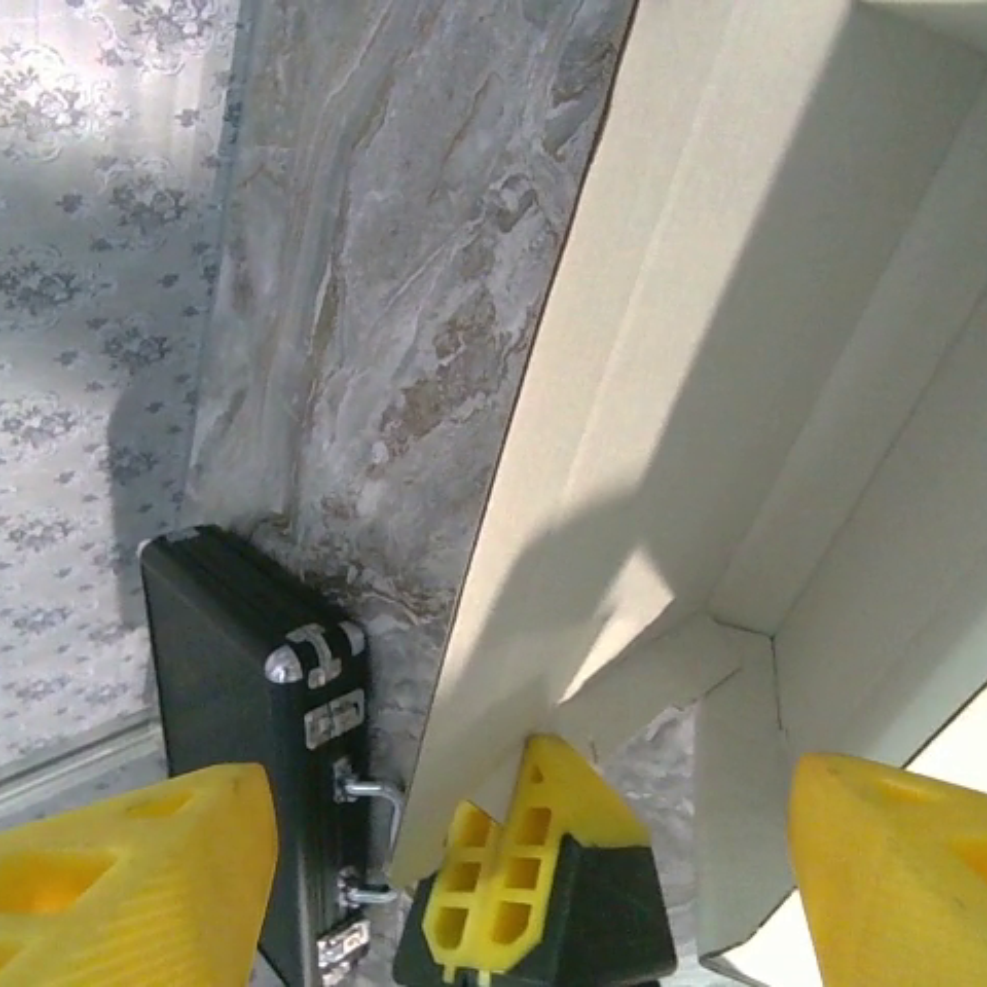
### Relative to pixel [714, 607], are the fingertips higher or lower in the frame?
Lower.

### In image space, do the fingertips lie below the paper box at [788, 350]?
Yes.

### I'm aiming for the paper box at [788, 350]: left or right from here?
Right.

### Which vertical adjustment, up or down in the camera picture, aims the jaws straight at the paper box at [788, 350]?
Up.

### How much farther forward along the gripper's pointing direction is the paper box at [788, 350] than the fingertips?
Approximately 14.0 centimetres.

